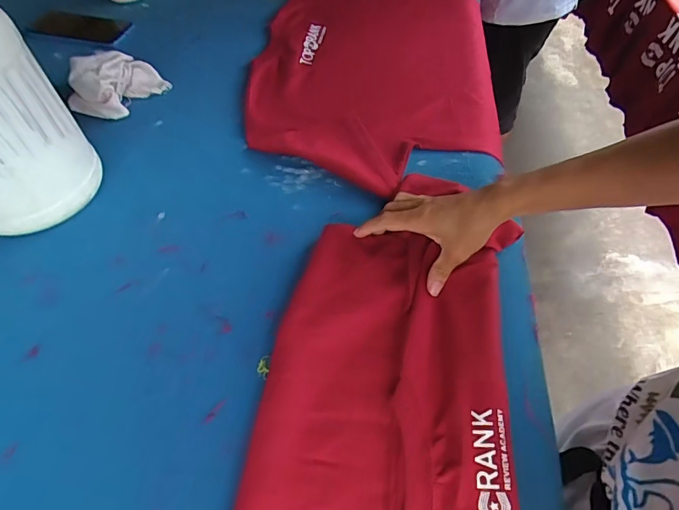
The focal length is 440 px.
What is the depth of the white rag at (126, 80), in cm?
66.1
